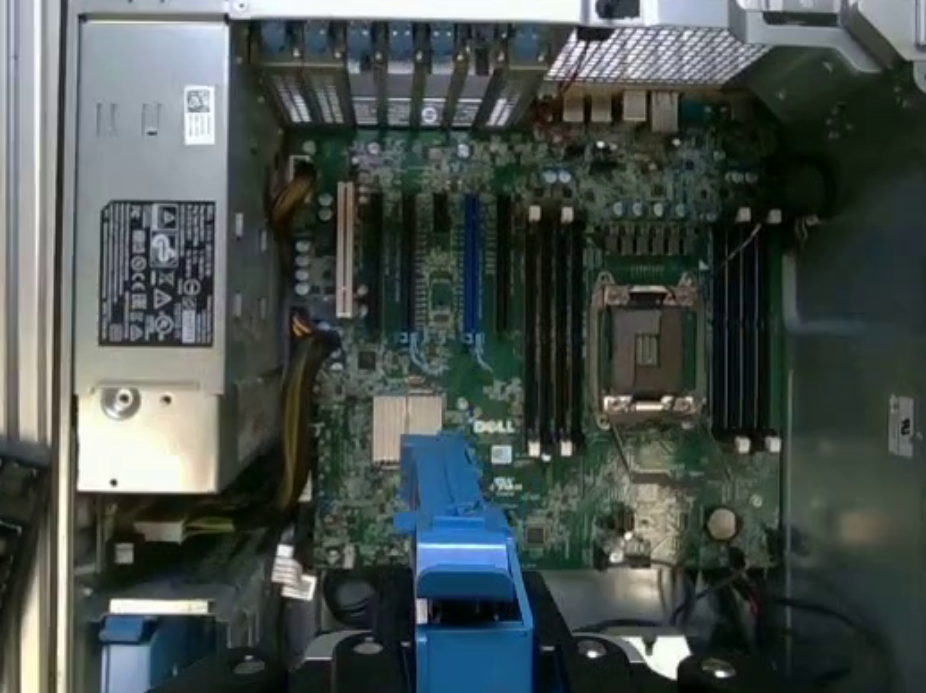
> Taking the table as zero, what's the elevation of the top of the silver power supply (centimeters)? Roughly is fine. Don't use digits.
sixteen centimetres
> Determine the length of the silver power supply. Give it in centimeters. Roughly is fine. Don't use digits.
twenty-one centimetres
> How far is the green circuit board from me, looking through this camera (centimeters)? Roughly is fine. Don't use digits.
forty-six centimetres
